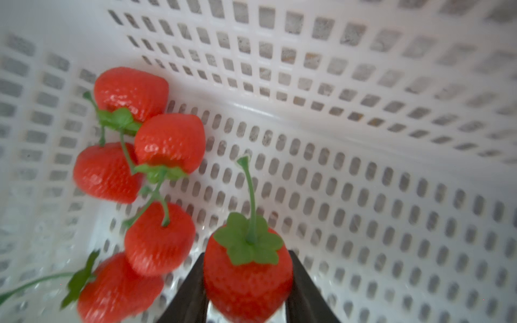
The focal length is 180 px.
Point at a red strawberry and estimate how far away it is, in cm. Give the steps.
Pixel: (157, 246)
Edges: (136, 220), (182, 261)
Size in the image = sqrt((182 - 136)**2 + (261 - 220)**2) = 62 px
Real size ~ 3.5 cm
Depth = focal length * real size / size in the image = 180 * 3.5 / 62 = 10.2 cm
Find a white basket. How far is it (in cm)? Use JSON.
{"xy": [365, 97], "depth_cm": 8.7}
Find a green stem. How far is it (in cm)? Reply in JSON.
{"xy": [87, 94], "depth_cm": 11.3}
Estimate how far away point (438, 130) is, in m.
0.090
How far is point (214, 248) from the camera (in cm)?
7.4
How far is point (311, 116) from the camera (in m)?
0.114
